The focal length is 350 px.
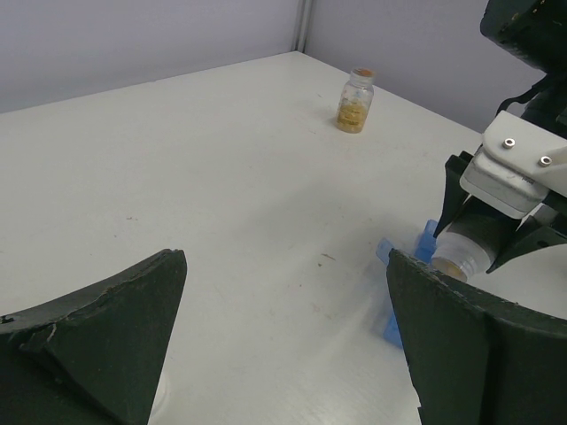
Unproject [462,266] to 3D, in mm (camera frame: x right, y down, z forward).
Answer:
(157, 45, 303)

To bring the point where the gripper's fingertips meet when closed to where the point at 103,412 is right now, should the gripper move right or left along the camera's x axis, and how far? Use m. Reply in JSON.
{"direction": "left", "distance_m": 0.045}

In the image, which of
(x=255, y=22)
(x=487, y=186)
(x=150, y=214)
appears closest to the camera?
(x=487, y=186)

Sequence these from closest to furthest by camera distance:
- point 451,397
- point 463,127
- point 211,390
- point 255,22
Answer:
point 451,397 < point 211,390 < point 463,127 < point 255,22

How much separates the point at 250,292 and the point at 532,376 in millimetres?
280

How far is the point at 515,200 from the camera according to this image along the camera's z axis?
194 millimetres

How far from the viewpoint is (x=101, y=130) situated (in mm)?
488

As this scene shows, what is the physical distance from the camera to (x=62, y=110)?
51.2 centimetres

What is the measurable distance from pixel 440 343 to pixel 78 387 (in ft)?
0.301

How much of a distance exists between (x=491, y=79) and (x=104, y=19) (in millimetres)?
684

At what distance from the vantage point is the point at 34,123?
1.567 feet

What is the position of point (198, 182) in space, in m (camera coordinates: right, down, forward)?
(-0.107, -0.041, 0.433)

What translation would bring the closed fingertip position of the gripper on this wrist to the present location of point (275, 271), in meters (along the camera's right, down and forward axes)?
(-0.008, 0.038, 0.200)

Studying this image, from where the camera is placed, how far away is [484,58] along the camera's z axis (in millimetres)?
644

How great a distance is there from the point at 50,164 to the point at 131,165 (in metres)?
0.094

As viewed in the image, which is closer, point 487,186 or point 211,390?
point 487,186

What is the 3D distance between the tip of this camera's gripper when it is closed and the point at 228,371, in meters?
0.166

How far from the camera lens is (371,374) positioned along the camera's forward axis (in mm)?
285

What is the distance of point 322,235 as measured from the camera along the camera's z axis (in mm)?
396

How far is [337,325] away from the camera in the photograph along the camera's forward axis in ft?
1.030

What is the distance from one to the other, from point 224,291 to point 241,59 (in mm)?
628

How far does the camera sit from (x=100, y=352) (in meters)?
0.084

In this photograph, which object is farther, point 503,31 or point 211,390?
point 211,390

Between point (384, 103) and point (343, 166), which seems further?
point (384, 103)

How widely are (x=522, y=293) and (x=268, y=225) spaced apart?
0.288 m

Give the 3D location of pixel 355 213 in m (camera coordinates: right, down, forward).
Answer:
(0.090, -0.003, 0.434)

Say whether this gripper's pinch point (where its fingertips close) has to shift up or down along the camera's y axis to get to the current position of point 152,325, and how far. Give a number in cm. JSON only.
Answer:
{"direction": "down", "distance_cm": 1.9}
